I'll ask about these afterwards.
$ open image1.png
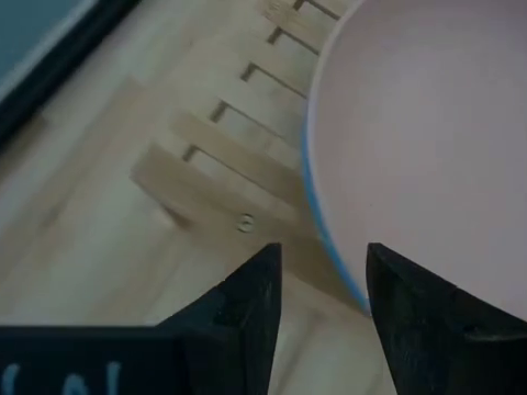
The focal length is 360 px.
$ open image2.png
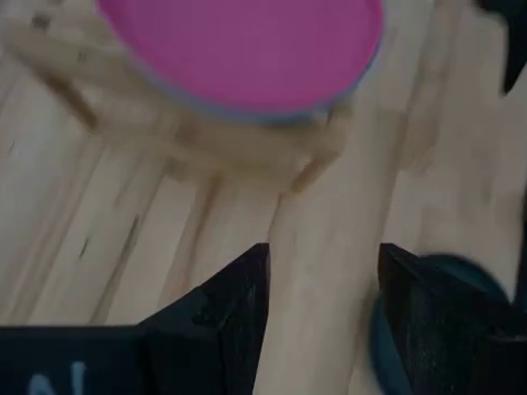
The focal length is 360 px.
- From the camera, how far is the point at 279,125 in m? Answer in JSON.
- {"value_m": 0.267}
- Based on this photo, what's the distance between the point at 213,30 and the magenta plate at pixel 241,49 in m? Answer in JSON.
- {"value_m": 0.023}
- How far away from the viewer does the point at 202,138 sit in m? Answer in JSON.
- {"value_m": 0.428}
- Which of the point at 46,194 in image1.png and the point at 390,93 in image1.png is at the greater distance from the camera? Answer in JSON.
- {"value": "point at 46,194 in image1.png"}
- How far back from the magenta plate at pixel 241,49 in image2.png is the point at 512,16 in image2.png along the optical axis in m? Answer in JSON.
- {"value_m": 0.061}
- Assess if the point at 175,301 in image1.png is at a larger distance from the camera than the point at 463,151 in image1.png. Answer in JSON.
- {"value": true}
